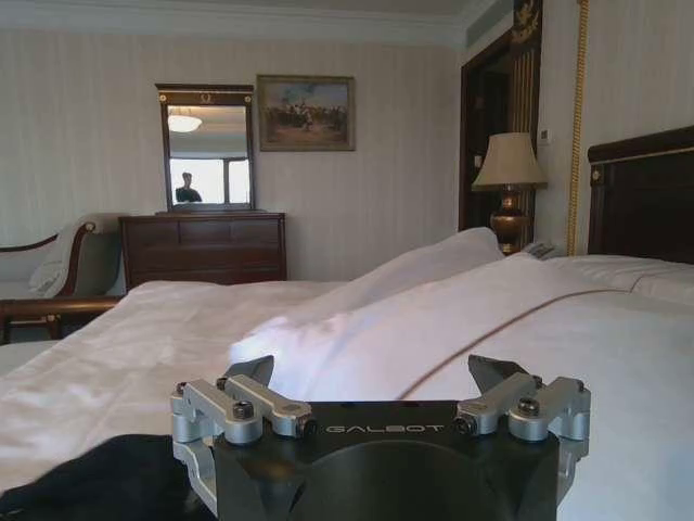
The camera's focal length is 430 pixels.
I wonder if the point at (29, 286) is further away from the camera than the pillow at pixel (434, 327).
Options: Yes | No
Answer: Yes
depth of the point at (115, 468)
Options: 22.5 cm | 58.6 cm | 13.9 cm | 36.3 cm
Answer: 36.3 cm
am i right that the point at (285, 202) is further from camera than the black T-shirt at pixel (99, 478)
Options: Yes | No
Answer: Yes
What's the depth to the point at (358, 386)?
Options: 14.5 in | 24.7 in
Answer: 14.5 in
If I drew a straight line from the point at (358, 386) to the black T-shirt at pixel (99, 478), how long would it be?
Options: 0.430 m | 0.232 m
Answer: 0.232 m
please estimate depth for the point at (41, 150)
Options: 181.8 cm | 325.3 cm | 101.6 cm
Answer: 325.3 cm
